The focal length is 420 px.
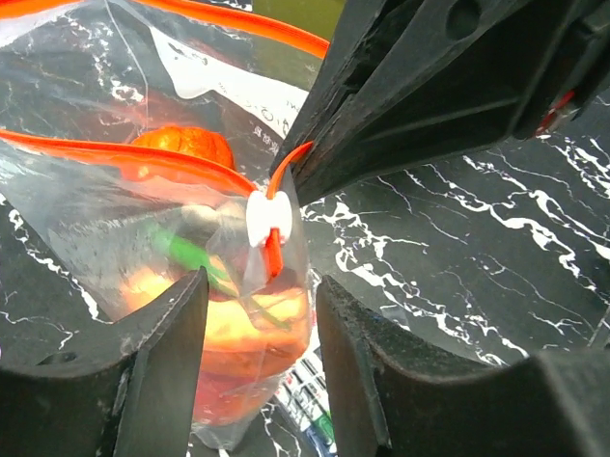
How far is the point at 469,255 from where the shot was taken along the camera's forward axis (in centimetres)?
41.2

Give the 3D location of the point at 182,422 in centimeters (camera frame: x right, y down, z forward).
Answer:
(-3.4, 5.3, 11.1)

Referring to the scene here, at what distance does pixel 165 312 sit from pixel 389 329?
2.18 inches

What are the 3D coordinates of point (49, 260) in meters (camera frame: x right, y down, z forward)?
(-0.236, 0.030, 0.364)

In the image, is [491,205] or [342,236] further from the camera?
[491,205]

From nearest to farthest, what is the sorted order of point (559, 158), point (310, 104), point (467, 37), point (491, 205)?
point (467, 37), point (310, 104), point (491, 205), point (559, 158)

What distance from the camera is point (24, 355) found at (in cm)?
32.3

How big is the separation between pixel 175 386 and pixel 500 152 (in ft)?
1.527

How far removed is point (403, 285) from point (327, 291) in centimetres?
27.9

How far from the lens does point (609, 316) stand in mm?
398

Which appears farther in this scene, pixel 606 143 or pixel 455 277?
pixel 606 143

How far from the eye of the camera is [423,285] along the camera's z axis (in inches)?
15.46

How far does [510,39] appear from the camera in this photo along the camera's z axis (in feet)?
0.389

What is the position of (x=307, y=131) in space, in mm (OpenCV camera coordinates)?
(1, -32, 138)

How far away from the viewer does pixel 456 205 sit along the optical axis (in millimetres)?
438

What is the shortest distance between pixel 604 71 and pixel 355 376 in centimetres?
11.1

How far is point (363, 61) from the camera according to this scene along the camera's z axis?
12.6cm

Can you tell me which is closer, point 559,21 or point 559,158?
point 559,21

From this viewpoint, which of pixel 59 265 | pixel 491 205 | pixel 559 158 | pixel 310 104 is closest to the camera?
pixel 310 104

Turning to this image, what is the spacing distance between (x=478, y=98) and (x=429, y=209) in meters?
0.311

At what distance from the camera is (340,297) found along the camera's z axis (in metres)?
0.121

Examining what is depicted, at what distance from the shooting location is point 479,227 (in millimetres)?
429

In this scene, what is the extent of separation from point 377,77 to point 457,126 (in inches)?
1.82
